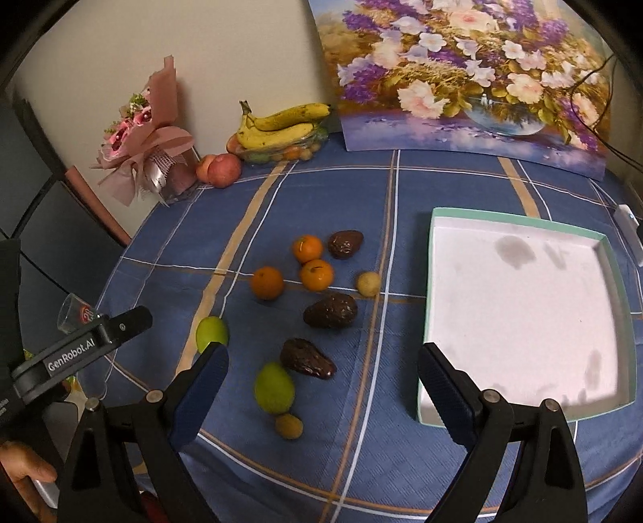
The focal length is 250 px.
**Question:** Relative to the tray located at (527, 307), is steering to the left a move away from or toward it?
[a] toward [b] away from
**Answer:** b

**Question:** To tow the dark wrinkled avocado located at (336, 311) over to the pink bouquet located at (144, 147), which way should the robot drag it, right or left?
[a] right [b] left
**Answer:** b

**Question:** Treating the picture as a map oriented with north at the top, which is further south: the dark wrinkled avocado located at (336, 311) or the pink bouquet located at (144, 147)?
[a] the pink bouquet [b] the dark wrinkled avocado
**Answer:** b

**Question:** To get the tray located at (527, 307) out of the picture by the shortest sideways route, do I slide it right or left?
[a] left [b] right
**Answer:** b

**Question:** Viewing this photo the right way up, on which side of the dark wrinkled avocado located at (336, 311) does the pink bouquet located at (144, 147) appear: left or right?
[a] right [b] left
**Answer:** b

